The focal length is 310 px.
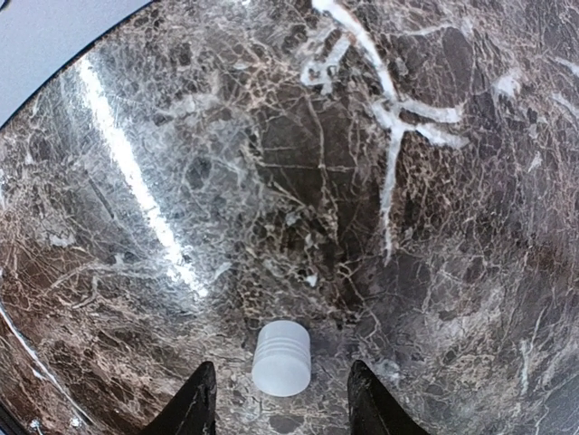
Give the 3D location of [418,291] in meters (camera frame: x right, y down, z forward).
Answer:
(0.050, 0.027, 0.103)

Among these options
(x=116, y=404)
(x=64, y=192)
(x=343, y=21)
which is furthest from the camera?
(x=116, y=404)

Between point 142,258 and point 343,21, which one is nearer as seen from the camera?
point 343,21

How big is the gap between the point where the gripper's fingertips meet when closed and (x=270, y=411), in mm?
47

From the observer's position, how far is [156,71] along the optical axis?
89mm

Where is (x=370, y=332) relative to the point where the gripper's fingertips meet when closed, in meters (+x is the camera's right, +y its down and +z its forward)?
(0.033, -0.009, 0.015)

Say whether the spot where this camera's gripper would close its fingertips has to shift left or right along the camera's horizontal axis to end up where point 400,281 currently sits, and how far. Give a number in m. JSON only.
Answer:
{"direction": "right", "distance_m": 0.042}

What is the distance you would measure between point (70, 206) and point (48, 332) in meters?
0.077

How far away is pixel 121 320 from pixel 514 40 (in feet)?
0.622

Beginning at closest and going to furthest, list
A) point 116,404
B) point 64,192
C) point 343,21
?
point 343,21, point 64,192, point 116,404

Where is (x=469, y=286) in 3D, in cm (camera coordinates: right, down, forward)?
(7.2, 2.6, 10.2)

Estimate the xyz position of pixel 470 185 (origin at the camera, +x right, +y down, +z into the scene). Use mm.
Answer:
(65, -11, 92)

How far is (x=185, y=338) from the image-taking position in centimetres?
11.5

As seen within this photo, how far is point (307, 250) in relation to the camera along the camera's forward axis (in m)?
0.102

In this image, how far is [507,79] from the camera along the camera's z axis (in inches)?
3.21

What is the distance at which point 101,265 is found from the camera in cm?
10.9

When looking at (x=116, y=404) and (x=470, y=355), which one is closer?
(x=470, y=355)

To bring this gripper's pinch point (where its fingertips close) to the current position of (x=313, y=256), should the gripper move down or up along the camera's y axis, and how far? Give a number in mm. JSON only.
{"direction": "up", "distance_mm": 39}

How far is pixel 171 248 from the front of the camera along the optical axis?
10.5cm

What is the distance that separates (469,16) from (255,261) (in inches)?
4.48

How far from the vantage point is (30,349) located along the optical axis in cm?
12.9

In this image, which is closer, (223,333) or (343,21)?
(343,21)

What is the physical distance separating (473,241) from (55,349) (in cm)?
20.2

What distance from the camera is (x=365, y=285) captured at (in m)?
0.104

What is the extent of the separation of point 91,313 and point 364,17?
0.156 metres

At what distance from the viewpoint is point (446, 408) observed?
4.71 inches

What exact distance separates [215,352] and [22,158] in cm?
11.8
